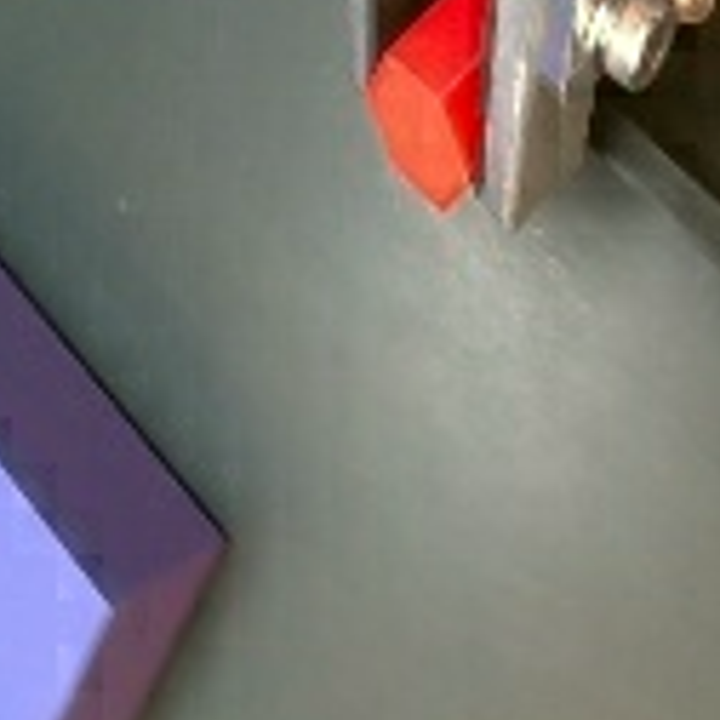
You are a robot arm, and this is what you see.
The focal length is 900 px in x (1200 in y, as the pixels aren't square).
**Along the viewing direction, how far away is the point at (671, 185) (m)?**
0.155

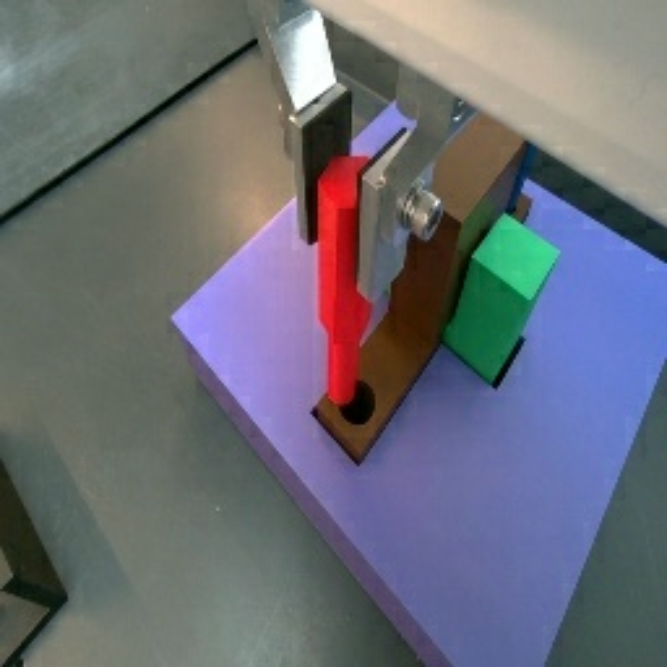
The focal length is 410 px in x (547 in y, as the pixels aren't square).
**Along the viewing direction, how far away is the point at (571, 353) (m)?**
0.229

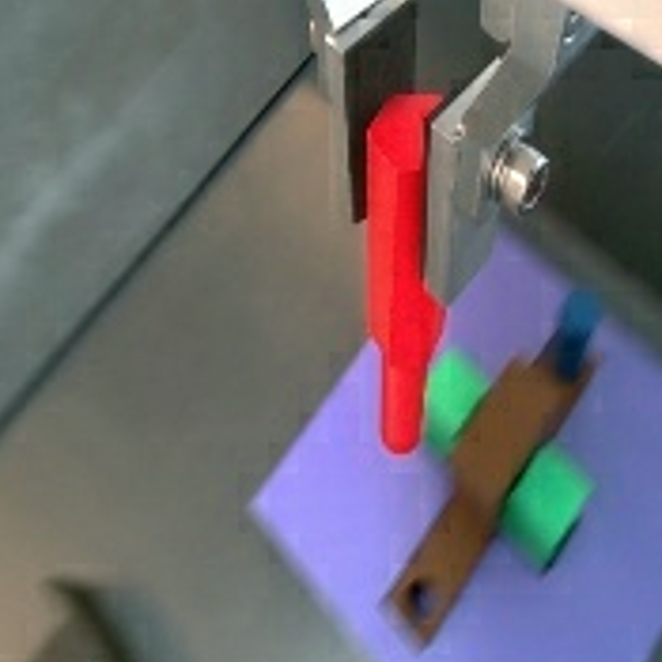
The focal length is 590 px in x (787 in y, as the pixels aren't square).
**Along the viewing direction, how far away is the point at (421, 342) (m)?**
0.167

